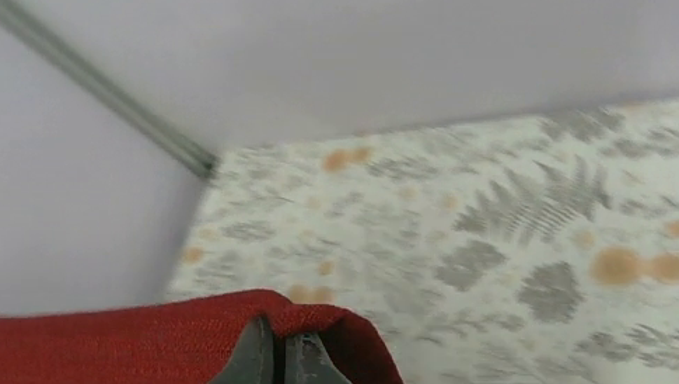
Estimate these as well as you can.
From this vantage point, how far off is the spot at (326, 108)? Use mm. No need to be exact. around 797 millimetres
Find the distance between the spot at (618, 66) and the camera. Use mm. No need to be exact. around 613 millimetres
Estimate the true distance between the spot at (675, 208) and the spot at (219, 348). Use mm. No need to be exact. around 525 millimetres
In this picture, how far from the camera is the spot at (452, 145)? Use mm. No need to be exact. around 736 millimetres
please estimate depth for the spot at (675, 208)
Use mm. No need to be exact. around 563 millimetres
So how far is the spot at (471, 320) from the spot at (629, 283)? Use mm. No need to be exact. around 144 millimetres
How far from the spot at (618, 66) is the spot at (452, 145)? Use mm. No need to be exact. around 191 millimetres
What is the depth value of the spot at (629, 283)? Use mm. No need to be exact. around 548 millimetres
